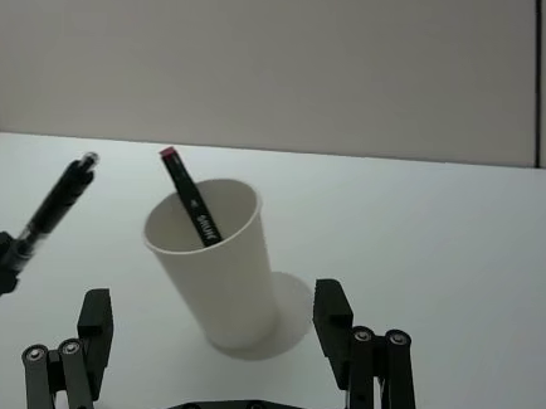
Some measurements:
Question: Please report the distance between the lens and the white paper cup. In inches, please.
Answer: 13.4 inches.

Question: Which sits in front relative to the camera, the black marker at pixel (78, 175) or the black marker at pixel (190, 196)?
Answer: The black marker at pixel (78, 175).

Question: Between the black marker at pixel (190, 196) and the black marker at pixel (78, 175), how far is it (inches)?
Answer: 7.4 inches.

